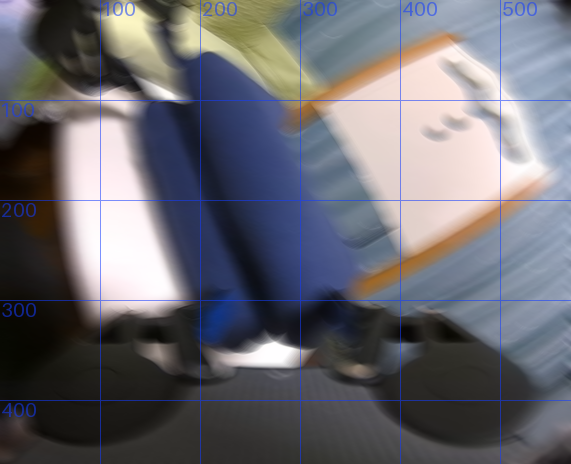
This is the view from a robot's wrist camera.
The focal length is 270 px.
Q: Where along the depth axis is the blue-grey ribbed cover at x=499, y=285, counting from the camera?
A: I'd estimate 1163 mm.
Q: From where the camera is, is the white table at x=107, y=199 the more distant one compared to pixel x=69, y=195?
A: Yes
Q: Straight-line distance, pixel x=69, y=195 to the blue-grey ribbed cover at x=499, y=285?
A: About 1762 mm, straight-line.
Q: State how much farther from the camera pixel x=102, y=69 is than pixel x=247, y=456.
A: By about 102 mm.
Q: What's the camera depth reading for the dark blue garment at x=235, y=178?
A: About 157 mm.
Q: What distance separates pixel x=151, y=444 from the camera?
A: About 33 mm.
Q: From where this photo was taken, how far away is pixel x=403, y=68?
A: It's roughly 437 mm from the lens.
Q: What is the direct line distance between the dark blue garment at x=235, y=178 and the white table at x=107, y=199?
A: 105 mm or so.
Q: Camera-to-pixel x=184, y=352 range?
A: Its depth is about 65 mm.
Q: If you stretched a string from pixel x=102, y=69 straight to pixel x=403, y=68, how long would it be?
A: Just about 540 mm.
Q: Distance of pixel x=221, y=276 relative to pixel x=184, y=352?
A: 99 mm
